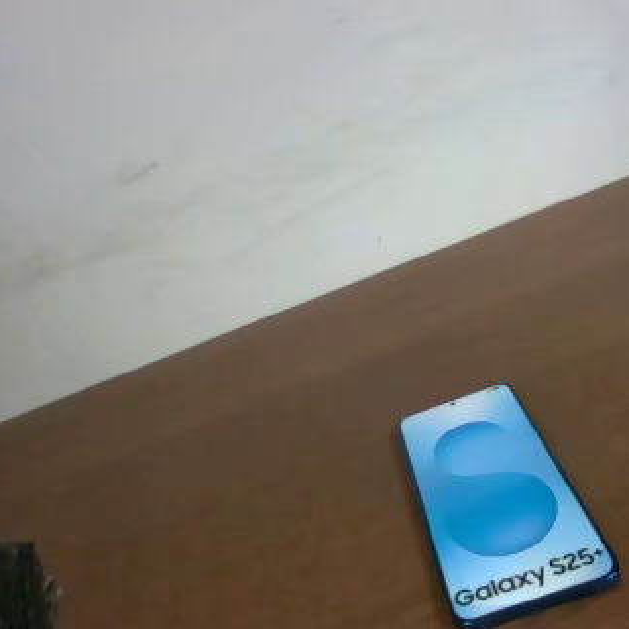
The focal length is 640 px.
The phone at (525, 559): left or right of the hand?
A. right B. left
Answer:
A. right
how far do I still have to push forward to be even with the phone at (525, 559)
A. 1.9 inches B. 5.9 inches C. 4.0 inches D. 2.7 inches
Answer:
B. 5.9 inches
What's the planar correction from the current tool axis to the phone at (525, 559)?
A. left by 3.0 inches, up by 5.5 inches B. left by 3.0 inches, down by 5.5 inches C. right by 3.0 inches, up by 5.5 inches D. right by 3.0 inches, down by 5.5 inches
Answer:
D. right by 3.0 inches, down by 5.5 inches
